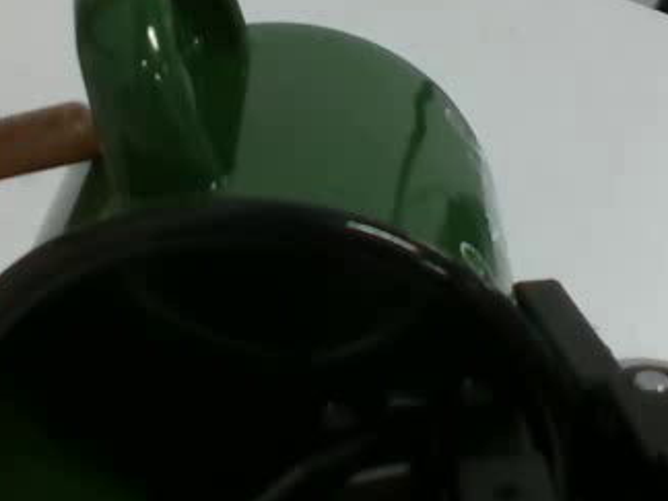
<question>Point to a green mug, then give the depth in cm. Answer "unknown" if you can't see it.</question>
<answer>[353, 155], 16.7cm</answer>
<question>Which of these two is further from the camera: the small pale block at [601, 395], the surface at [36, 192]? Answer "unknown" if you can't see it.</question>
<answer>unknown</answer>
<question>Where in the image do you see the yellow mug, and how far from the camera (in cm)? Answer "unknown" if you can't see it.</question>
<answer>unknown</answer>
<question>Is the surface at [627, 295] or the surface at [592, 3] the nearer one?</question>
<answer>the surface at [627, 295]</answer>
